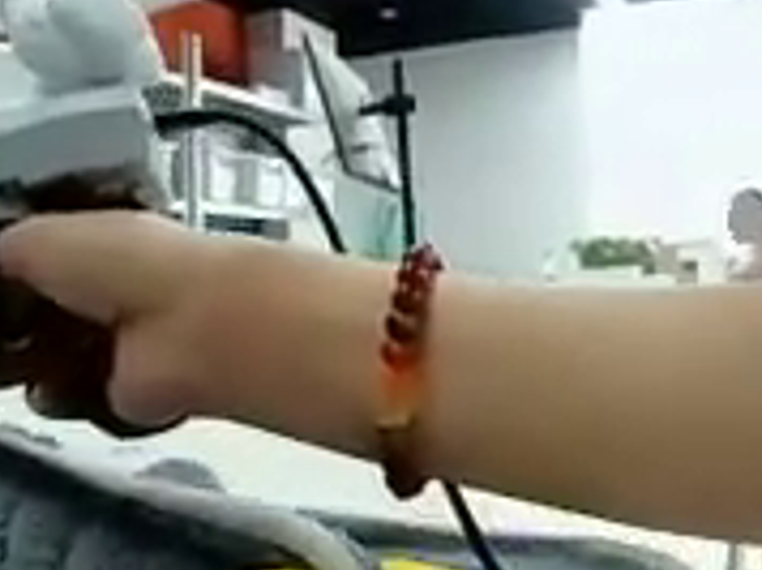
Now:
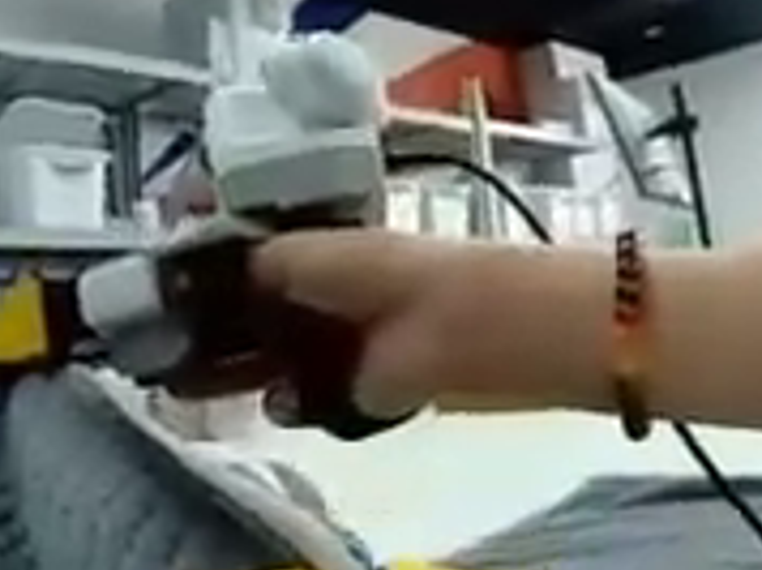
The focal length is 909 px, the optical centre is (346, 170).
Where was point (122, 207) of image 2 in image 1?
out of view
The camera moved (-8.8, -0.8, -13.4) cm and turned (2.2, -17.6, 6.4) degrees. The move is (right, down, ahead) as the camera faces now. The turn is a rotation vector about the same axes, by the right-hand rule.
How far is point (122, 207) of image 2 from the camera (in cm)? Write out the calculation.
Match in image 1: out of view, so can't triangulate
Depth ≈ 331.1 cm
